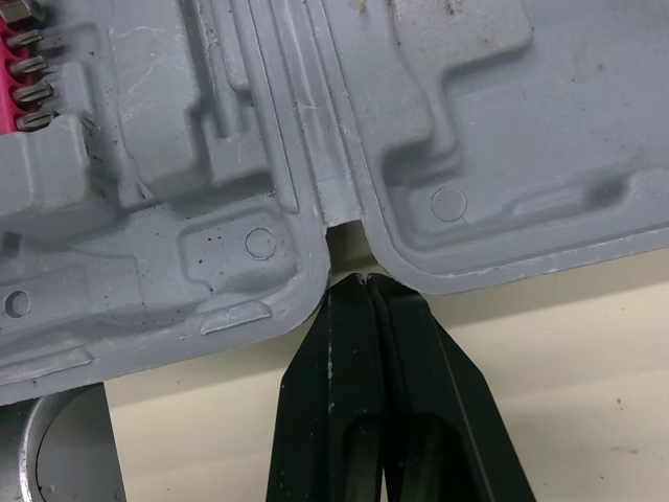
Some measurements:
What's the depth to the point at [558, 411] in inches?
3.6 inches
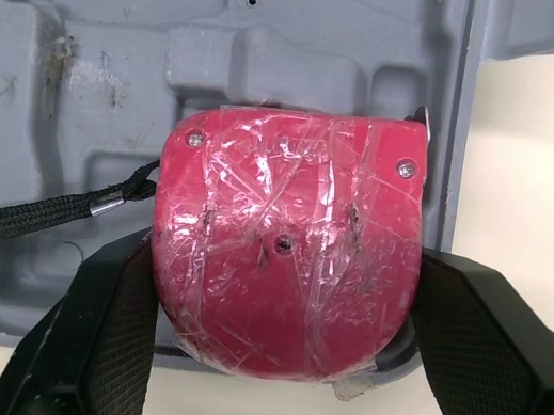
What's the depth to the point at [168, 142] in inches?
3.5 inches
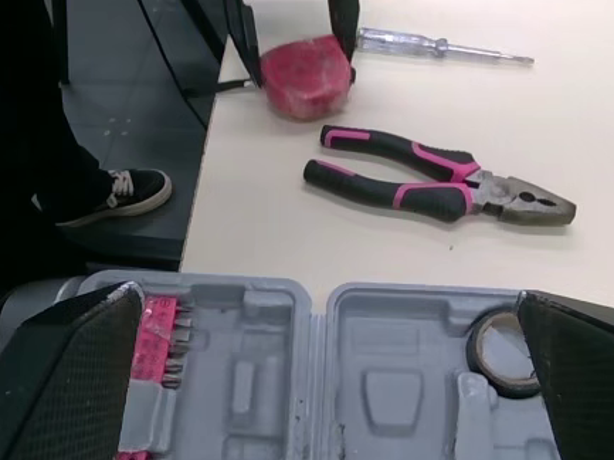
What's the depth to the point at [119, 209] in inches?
43.0 inches
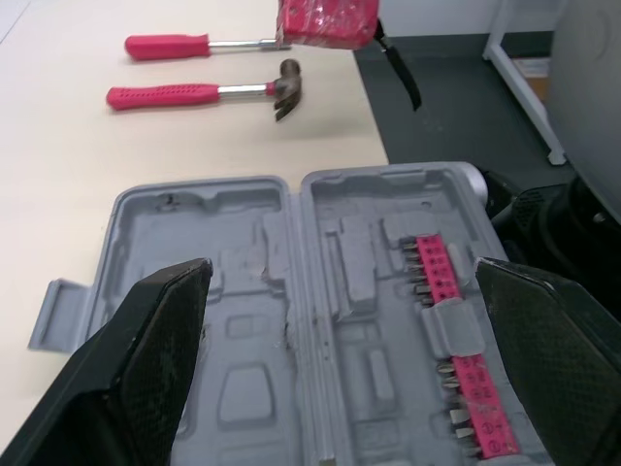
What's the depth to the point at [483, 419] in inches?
7.1 inches
